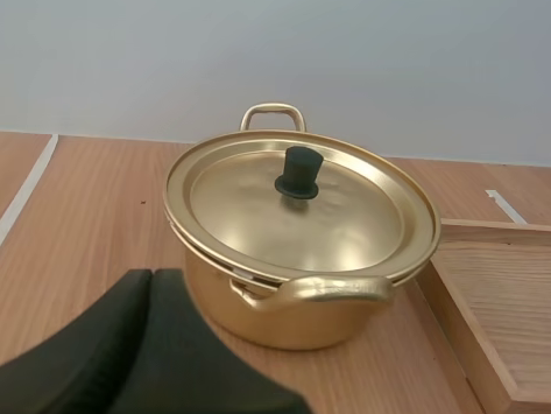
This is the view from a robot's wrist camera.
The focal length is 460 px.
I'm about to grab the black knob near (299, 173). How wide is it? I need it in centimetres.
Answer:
2.1 cm.
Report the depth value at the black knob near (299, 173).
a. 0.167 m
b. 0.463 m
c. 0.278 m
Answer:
c
